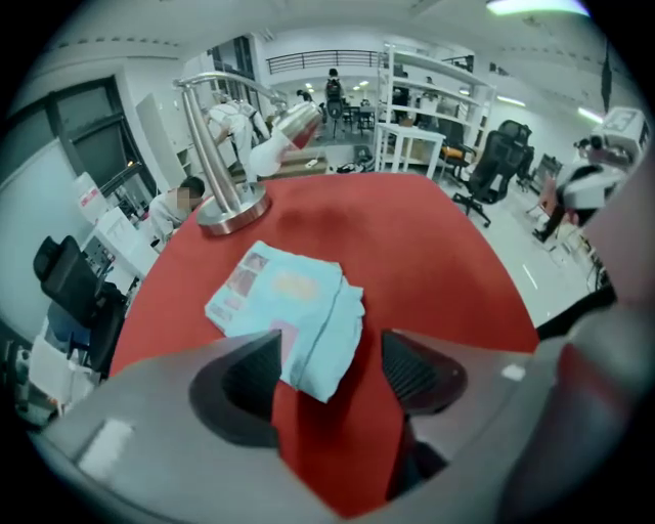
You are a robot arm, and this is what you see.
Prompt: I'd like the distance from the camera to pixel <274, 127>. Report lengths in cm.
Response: 15.7 cm

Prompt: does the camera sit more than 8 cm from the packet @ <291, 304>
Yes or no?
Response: yes

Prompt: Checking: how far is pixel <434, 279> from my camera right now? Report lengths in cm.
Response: 14.7 cm

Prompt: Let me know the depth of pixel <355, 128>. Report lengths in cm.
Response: 349.8 cm

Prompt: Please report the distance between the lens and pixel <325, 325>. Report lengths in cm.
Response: 11.5 cm

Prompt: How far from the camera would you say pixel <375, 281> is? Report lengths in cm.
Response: 15.2 cm

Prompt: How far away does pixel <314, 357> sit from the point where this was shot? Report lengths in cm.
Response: 9.9 cm

